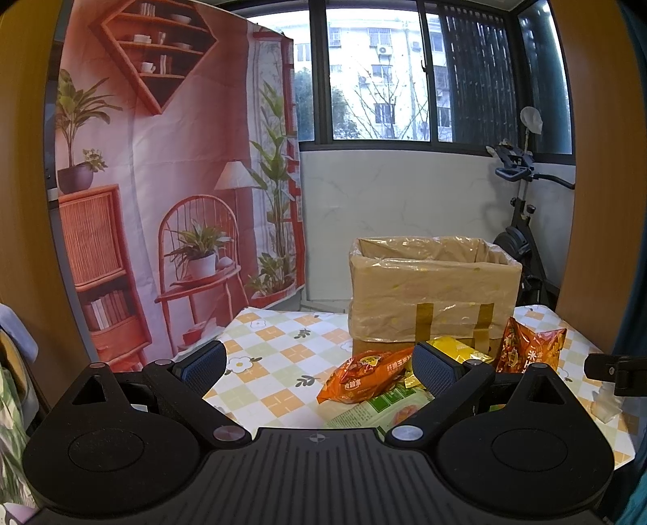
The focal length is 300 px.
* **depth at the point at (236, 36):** 103.7 centimeters.
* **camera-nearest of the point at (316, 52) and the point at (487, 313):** The point at (487, 313).
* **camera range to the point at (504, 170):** 124.9 centimeters.
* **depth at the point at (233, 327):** 72.1 centimeters.
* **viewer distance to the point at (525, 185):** 128.9 centimeters.
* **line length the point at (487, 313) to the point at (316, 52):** 200.0 centimeters.
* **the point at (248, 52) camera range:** 112.1 centimeters.
